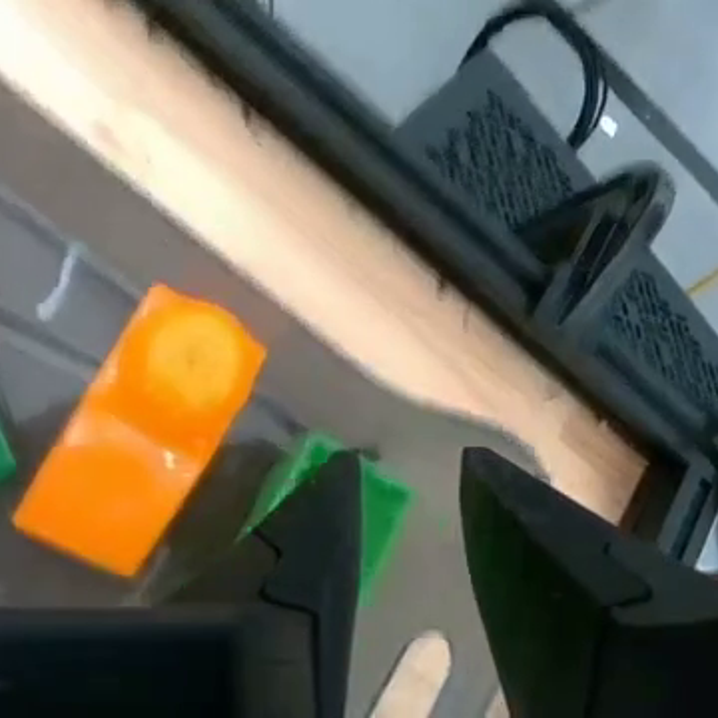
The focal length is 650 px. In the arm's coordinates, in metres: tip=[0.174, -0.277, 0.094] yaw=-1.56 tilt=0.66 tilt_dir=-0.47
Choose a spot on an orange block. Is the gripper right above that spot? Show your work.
Orange block: at (172, 387)
Where the gripper would land: (276, 485)
Gap right in the image ≈ -0.037 m
Gap up in the image ≈ 0.017 m
Image right, in the arm's axes = (cos(yaw), sin(yaw)) = (cos(-1.56), sin(-1.56)) = (0.011, -1.000)
Image up, in the arm's axes = (-sin(yaw), cos(yaw)) = (1.000, 0.011)
Move = gap right × image right + gap up × image up = -0.037 × (0.011, -1.000) + 0.017 × (1.000, 0.011) = (0.017, 0.037) m
New position = tip + move = (0.174, -0.277) + (0.017, 0.037) = (0.191, -0.240) m
Distance to move = √(0.017² + 0.037²) = 0.041 m
Lined up (within 0.02 m)? 0.041 ≥ 0.02, so no
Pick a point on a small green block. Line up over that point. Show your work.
Small green block: at (385, 495)
Where the gripper would land: (276, 485)
Gap right in the image ≈ 0.018 m
Gap up in the image ≈ -0.003 m
Image right, in the arm's axes = (cos(yaw), sin(yaw)) = (cos(-1.56), sin(-1.56)) = (0.011, -1.000)
Image up, in the arm's axes = (-sin(yaw), cos(yaw)) = (1.000, 0.011)
Move = gap right × image right + gap up × image up = 0.018 × (0.011, -1.000) + (-0.003) × (1.000, 0.011) = (-0.003, -0.018) m
New position = tip + move = (0.174, -0.277) + (-0.003, -0.018) = (0.171, -0.295) m
Distance to move = √((-0.003)² + (-0.018)²) = 0.018 m
Lined up before moving (within 0.02 m)? 0.018 < 0.02, so yes
